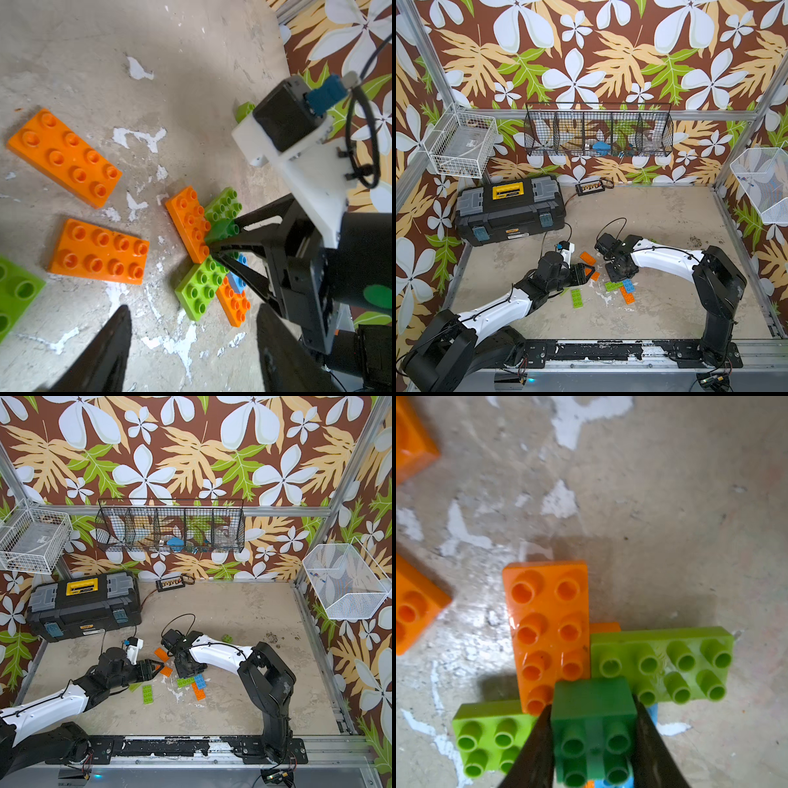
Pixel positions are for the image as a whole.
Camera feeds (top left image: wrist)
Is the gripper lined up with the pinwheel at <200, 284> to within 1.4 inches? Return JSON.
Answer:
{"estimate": false}
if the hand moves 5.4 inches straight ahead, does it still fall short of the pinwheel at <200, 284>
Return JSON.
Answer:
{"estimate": false}
